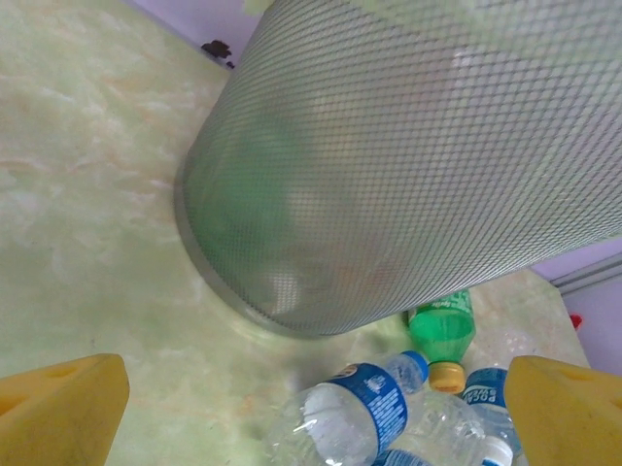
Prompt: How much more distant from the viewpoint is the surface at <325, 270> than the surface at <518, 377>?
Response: Something like 0.135 m.

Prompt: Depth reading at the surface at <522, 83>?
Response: About 0.121 m.

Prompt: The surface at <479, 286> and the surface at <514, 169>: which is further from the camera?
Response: Farther: the surface at <479, 286>

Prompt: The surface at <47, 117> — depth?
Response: 0.254 m, roughly.

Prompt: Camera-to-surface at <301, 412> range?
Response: It's roughly 0.234 m from the lens.

